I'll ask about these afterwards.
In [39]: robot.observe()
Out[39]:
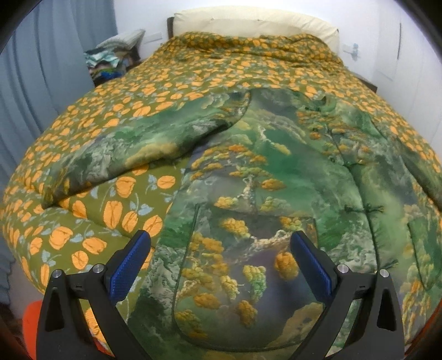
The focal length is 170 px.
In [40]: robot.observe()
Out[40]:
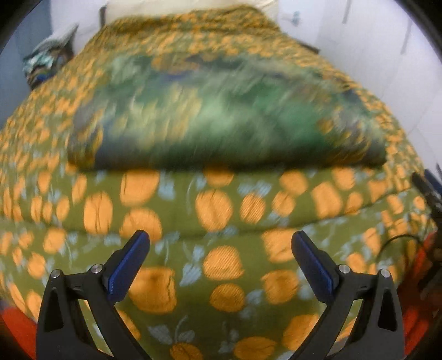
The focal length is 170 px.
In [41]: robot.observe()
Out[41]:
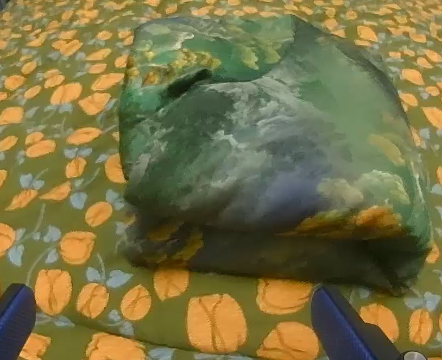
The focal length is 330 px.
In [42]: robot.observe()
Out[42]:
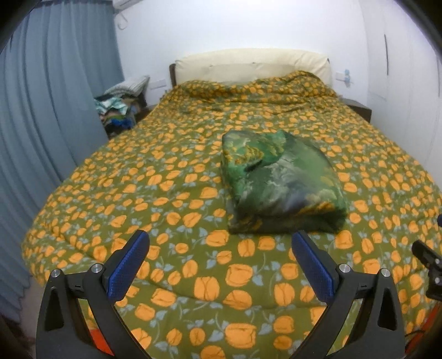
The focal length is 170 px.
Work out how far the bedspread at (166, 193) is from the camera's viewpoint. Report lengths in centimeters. 48.3 cm
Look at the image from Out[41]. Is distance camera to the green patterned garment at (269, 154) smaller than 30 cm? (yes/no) yes
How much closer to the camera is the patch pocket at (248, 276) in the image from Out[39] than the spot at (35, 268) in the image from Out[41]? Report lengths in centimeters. 12.8 cm
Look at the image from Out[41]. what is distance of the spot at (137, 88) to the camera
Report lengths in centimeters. 25.3 cm
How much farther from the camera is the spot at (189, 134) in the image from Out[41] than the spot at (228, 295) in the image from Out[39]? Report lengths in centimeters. 10.7 cm
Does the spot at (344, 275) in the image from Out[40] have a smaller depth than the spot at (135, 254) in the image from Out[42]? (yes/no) yes
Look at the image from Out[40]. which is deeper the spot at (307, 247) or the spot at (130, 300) the spot at (130, 300)
